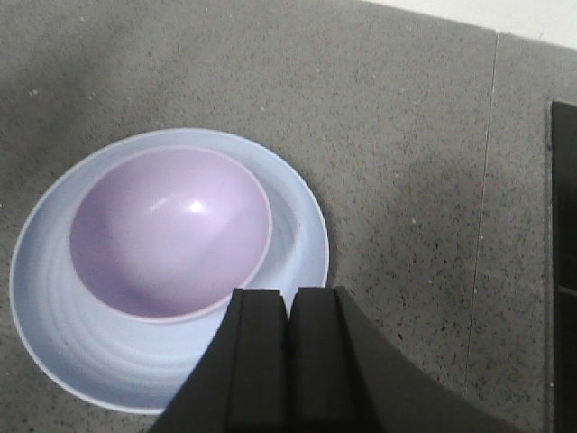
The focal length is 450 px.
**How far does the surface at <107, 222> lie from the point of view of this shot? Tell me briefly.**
Close to 328 mm.

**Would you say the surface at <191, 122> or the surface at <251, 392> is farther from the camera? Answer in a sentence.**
It would be the surface at <191, 122>.

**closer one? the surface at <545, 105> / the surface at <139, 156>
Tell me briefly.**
The surface at <139, 156>.

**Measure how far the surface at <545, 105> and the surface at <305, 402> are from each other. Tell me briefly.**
Approximately 494 mm.

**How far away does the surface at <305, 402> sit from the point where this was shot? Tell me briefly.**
Close to 75 mm.

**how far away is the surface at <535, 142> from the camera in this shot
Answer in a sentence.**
I'd say 440 mm.

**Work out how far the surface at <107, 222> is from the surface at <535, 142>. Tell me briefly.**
Somewhere around 397 mm.

